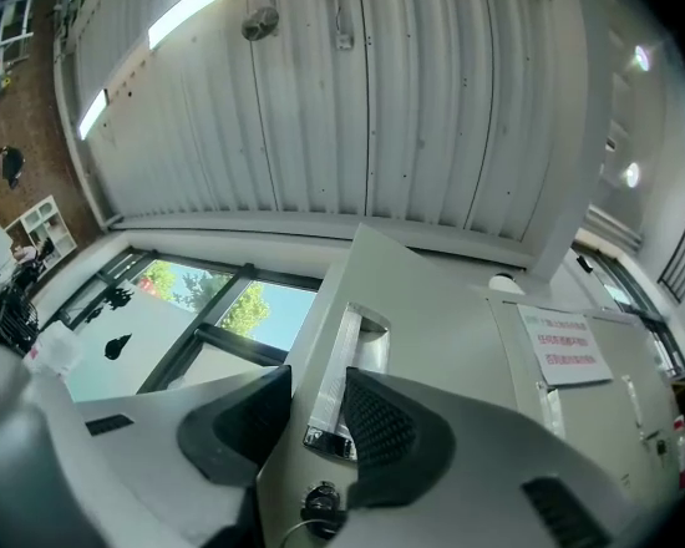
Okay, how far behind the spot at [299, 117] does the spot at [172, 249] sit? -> 0.69 m
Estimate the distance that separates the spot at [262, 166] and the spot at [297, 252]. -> 0.74 m
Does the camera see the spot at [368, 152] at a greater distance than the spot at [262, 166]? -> no
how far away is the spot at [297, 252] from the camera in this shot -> 1.33 m
